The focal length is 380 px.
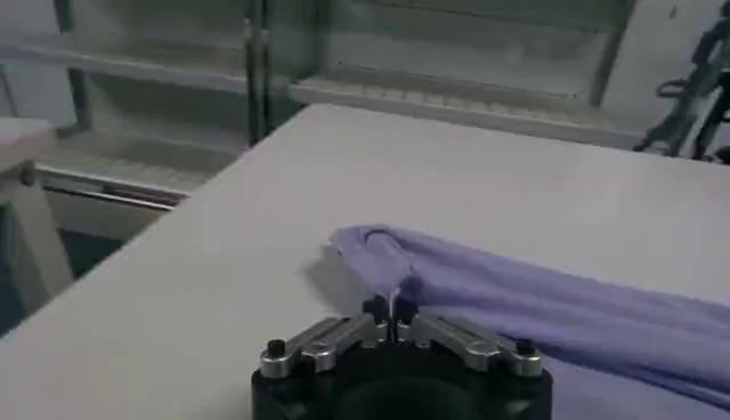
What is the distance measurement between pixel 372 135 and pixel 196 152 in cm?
117.0

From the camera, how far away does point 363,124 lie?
0.56 meters

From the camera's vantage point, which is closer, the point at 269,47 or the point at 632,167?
the point at 632,167

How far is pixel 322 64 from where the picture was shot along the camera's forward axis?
1.29 meters

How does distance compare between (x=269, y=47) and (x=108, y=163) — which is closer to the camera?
(x=269, y=47)

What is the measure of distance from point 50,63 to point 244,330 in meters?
1.30

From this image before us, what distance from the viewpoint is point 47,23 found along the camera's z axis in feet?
4.54

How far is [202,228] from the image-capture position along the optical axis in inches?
11.55

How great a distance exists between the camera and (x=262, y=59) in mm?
882

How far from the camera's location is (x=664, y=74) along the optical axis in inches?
45.73

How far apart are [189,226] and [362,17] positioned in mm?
1151

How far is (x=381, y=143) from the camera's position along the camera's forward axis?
0.50 metres

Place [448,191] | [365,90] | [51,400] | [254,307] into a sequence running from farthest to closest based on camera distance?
[365,90] > [448,191] > [254,307] > [51,400]

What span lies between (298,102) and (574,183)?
2.680 feet

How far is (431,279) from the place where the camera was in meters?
0.24

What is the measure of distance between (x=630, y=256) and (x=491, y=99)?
885mm

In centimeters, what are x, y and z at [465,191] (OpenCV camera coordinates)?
(10.6, -2.5, 40.1)

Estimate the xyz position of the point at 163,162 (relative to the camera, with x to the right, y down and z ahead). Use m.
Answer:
(-0.742, -0.191, 1.372)

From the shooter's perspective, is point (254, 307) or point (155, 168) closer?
point (254, 307)

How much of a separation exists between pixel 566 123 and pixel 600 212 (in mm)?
655

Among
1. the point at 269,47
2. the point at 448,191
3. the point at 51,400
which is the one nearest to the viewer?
the point at 51,400

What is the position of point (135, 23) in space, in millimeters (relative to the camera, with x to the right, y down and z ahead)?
(-842, -697, 1358)

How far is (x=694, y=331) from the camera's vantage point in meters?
0.24
